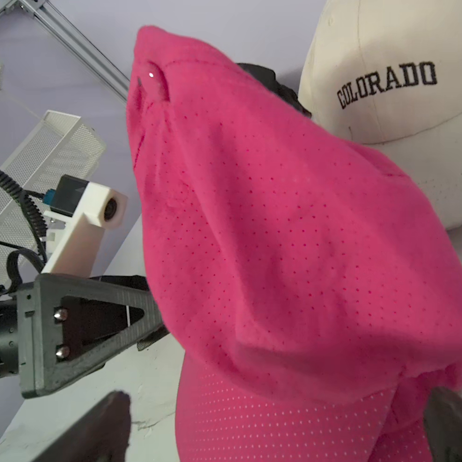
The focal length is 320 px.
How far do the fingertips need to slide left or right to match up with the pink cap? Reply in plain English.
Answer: Best guess: 1.4 cm to the right.
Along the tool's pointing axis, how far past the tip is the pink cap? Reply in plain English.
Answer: 2.7 cm in the pointing direction.
